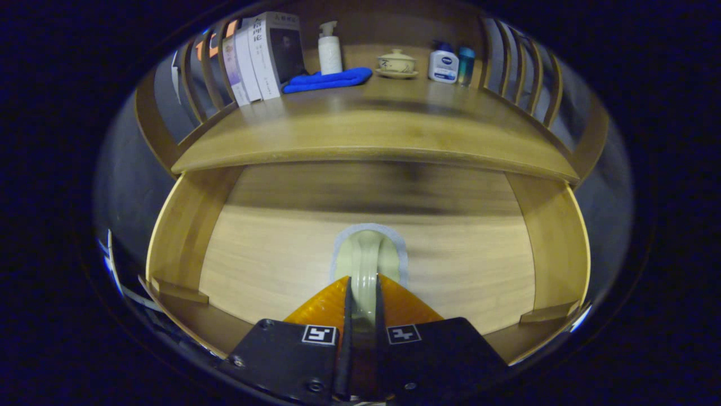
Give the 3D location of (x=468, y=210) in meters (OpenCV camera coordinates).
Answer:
(0.136, 0.007, 0.212)

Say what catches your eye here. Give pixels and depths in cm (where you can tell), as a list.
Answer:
- teal bottle (466,65)
- folded blue cloth (326,79): 21.8 cm
- countertop (372,135): 12.4 cm
- white pump bottle (329,51)
- wooden drawer (183,237)
- blue cap (443,47)

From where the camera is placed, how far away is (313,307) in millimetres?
86

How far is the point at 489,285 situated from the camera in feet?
0.504

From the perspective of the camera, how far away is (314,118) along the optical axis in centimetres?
15.1

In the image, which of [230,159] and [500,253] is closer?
[230,159]

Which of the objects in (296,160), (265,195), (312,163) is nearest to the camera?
(296,160)

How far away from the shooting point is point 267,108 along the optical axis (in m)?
0.193

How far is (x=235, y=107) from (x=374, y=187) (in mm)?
328

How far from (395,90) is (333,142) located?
171 millimetres

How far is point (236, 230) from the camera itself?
21.0cm

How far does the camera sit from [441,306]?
148mm

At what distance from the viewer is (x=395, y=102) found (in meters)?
0.170

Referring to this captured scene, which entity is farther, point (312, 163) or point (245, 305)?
point (312, 163)

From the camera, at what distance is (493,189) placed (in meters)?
0.231

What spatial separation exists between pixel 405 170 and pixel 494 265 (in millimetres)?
195

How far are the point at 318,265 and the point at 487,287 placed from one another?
199mm

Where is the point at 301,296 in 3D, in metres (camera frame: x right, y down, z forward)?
(-0.070, 0.113, 0.164)
